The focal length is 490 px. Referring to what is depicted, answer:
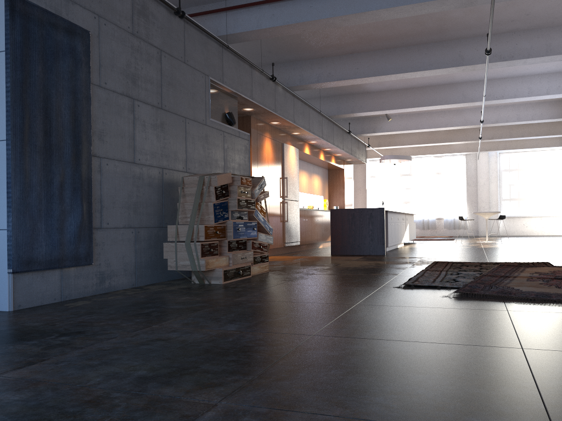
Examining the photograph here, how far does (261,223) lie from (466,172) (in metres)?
18.0

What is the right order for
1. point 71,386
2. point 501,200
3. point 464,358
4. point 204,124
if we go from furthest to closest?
point 501,200 > point 204,124 > point 464,358 > point 71,386

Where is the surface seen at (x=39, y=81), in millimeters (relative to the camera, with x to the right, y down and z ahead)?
(-2183, -1166, 4050)

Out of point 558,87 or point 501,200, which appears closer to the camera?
point 558,87

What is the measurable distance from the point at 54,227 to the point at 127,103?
5.40 feet

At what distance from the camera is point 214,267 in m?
5.34

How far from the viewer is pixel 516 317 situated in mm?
3211

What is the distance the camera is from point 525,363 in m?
2.17

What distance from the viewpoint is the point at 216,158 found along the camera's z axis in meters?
6.91

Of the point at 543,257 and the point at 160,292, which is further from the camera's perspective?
the point at 543,257

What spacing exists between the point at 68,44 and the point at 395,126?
38.8 feet

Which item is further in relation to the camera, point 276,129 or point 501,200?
point 501,200

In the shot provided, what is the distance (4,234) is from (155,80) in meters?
2.56

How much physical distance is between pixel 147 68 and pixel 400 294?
372 centimetres

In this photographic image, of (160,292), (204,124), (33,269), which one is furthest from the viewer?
(204,124)

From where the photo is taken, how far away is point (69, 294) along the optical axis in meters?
4.35

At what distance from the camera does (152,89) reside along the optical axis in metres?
5.54

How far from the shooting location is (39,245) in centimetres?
402

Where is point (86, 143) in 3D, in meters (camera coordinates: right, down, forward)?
(-2.01, -0.73, 4.54)

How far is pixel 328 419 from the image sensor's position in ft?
5.20

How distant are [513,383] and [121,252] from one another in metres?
4.12

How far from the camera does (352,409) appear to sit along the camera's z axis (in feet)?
5.46

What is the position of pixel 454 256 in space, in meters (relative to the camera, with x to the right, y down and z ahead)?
(2.87, 0.66, 9.13)
